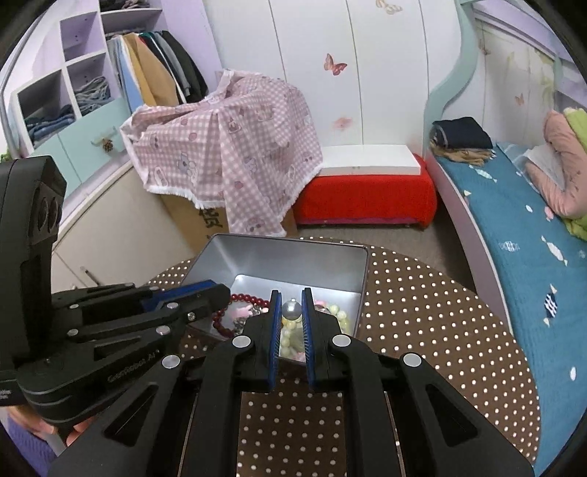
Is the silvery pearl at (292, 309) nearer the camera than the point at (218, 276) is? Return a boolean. True
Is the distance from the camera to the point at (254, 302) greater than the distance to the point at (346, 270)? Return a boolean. True
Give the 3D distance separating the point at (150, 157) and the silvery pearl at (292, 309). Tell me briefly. About 82.3 centimeters.
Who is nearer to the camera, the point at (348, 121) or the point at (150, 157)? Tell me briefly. The point at (150, 157).
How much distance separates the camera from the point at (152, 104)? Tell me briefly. The depth is 70.7 centimeters.
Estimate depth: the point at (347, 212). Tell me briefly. Estimated at 115.4 centimeters.
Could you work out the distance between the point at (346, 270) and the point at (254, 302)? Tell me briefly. It's about 9.4 centimeters.
